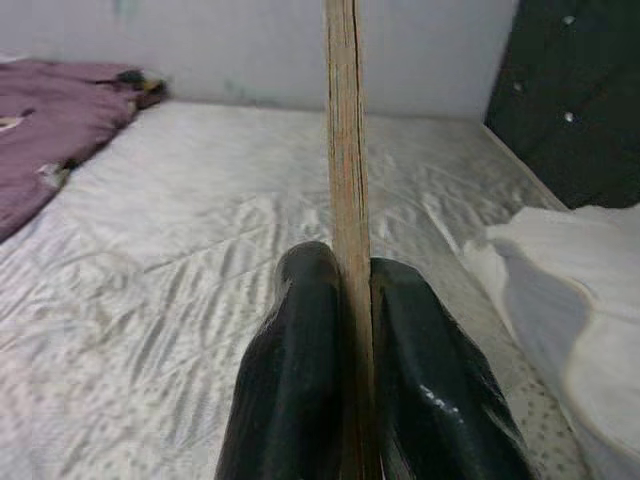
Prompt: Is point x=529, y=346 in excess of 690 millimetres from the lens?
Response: No

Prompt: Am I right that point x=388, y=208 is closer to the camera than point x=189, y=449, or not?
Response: No

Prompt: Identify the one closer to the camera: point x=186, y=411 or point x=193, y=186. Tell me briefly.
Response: Point x=186, y=411 and point x=193, y=186 differ in depth, and the closer of them is point x=186, y=411.

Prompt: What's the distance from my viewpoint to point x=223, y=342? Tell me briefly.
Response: Point x=223, y=342 has a depth from the camera of 545 millimetres.

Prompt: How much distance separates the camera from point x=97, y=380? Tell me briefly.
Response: Seen from the camera, point x=97, y=380 lies at a depth of 486 millimetres.

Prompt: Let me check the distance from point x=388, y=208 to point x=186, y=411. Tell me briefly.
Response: The estimated distance from point x=186, y=411 to point x=388, y=208 is 566 millimetres.

